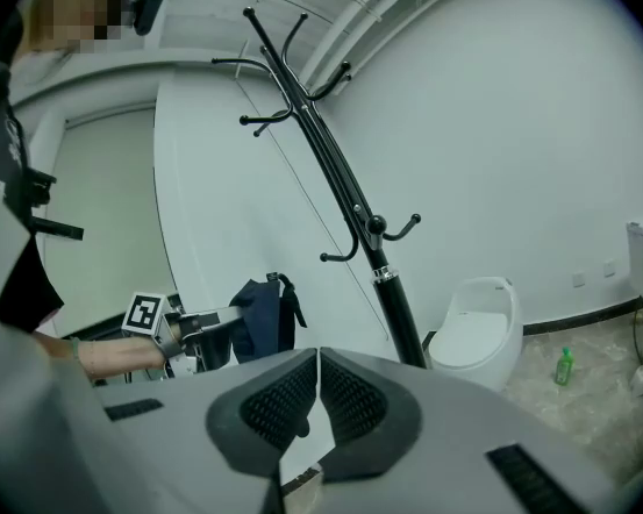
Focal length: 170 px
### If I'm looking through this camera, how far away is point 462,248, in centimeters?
112.6 centimeters.

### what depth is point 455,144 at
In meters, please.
0.940 meters.

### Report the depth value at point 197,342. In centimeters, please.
22.5 centimeters.

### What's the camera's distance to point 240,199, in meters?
0.809 meters.

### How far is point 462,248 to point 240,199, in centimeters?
151.4 centimeters.

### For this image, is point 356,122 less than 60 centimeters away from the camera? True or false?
False.

